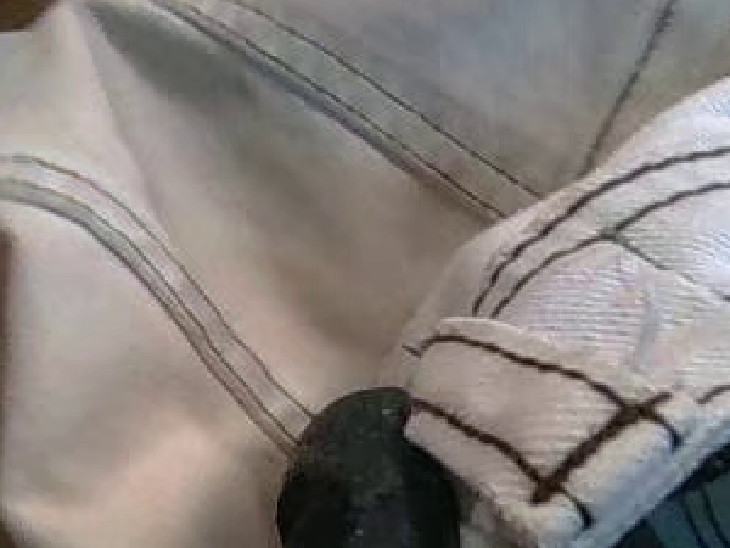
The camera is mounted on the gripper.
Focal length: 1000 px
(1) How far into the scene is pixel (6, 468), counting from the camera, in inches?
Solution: That's 3.5 in.
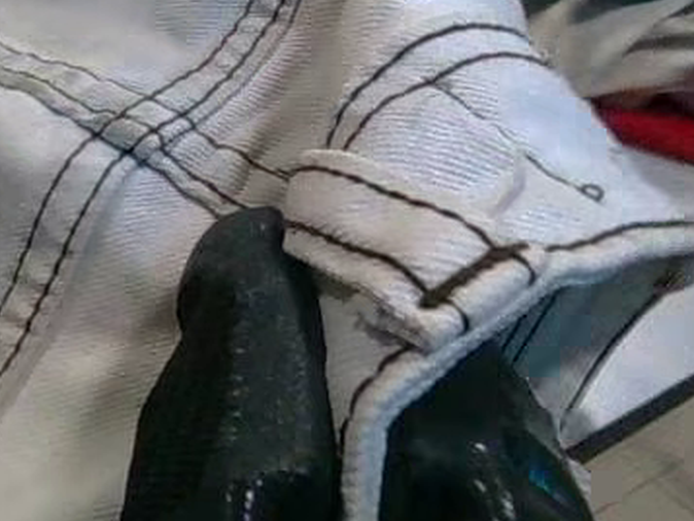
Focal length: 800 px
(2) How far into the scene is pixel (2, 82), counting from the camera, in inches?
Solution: That's 4.4 in.
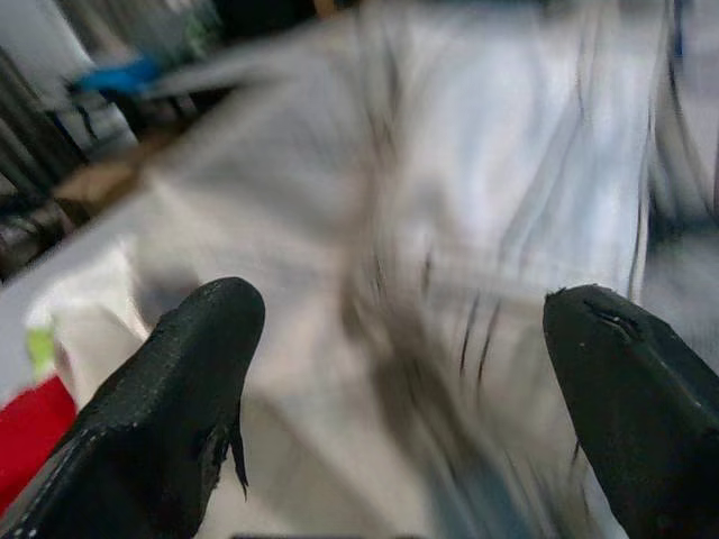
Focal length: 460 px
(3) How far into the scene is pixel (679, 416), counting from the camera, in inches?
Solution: That's 2.4 in.
